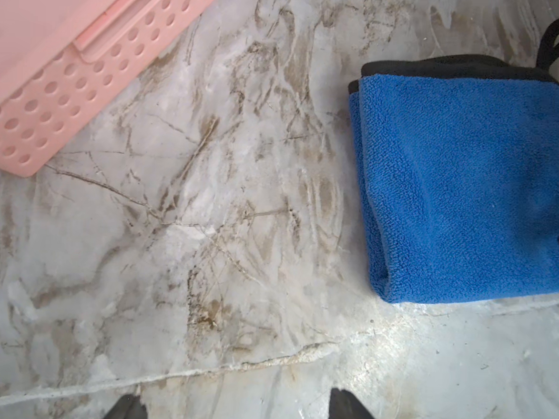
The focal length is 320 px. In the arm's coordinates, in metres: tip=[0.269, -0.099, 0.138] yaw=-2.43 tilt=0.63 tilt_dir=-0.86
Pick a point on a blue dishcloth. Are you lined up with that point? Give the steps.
Blue dishcloth: at (480, 177)
Going straight down, the gripper lands at: (238, 335)
Offset right in the picture ≈ 0.166 m
Offset up in the picture ≈ 0.100 m
Picture right, in the arm's axes = (cos(yaw), sin(yaw)) = (cos(-2.43), sin(-2.43)) = (-0.757, -0.653)
Picture up, in the arm's axes = (-sin(yaw), cos(yaw)) = (0.653, -0.757)
Move = offset right * picture right + offset up * picture up = 0.166 * (-0.757, -0.653) + 0.100 * (0.653, -0.757) = (-0.060, -0.184) m
New position = tip + move = (0.269, -0.099) + (-0.060, -0.184) = (0.209, -0.283) m
Length of the move = sqrt((-0.060)^2 + (-0.184)^2) = 0.194 m
Lined up (within 0.02 m)? 0.194 >= 0.02, so no
